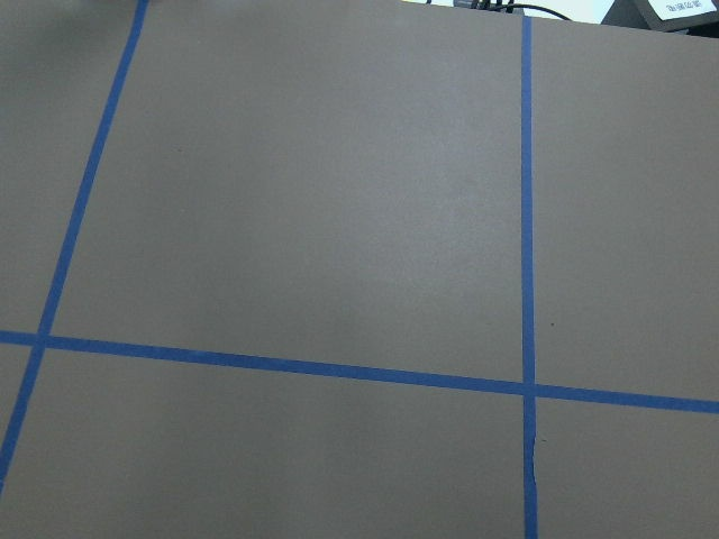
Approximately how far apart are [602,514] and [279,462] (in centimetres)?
24.7

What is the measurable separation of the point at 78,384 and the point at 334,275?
0.715ft

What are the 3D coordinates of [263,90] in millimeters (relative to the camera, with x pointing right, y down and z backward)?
(-94, -173, -505)

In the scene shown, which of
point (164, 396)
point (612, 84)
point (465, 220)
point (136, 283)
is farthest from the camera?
point (612, 84)

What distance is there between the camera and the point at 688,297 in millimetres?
454

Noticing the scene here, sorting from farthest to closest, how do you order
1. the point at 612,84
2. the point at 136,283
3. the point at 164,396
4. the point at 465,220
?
the point at 612,84 → the point at 465,220 → the point at 136,283 → the point at 164,396

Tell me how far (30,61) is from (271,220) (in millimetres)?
294

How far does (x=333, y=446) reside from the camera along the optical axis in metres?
0.396

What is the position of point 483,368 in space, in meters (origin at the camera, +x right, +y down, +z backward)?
(0.101, 0.083, -0.423)

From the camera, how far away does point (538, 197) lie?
1.577 ft

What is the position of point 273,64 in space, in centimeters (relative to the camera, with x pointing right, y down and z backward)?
(-8.6, -20.3, -51.7)

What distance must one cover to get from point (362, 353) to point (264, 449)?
0.345ft

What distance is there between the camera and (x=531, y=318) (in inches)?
17.31

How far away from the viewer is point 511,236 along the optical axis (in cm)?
46.5

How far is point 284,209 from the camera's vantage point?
1.518 ft

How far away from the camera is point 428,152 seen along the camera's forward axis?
1.611ft

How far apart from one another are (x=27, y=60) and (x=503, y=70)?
1.550 feet

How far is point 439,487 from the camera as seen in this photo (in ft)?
1.279

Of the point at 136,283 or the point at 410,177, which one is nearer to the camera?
the point at 136,283

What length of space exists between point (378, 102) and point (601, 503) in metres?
0.396

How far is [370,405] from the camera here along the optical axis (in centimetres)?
40.8

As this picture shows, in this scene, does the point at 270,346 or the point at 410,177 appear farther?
the point at 410,177

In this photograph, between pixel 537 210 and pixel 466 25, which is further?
pixel 466 25
